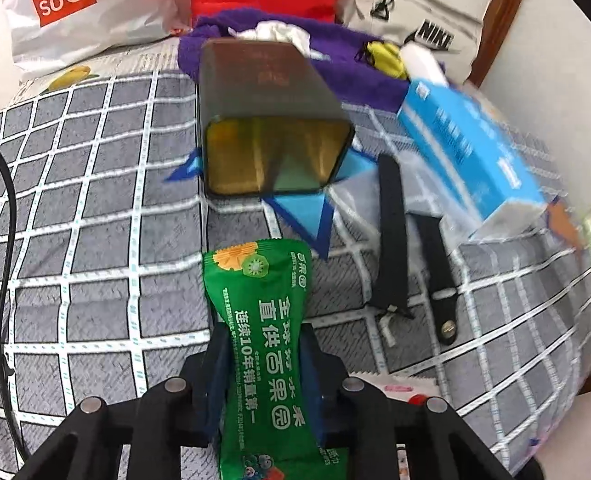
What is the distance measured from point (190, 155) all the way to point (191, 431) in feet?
0.535

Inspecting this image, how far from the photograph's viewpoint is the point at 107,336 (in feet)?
0.346

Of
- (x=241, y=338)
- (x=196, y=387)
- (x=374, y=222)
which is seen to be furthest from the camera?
(x=374, y=222)

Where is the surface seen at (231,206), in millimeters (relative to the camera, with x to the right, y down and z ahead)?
(-38, -20, 165)

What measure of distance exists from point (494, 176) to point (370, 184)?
98 millimetres

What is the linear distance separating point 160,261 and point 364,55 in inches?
14.62

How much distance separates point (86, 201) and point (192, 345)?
11.8 centimetres

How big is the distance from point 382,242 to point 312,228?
43mm

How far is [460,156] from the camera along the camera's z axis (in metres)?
0.195

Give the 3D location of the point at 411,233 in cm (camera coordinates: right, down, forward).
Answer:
(7.9, -0.6, 18.1)

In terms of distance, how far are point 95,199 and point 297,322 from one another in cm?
14.5

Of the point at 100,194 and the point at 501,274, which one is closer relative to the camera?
the point at 100,194

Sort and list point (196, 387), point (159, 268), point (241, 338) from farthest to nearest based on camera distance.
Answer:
point (159, 268) → point (241, 338) → point (196, 387)

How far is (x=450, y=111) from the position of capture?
7.97 inches

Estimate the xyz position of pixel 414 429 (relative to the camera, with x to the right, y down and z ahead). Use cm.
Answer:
(3.7, 5.4, 6.4)

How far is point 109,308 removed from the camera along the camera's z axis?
113mm

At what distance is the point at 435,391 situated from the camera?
0.131 meters

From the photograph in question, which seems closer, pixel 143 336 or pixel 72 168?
pixel 143 336

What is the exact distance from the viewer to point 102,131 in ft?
0.570

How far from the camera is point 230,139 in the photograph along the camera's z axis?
0.130m

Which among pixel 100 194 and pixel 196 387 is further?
pixel 100 194

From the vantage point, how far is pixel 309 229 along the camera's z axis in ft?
0.548

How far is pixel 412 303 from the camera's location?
154 mm
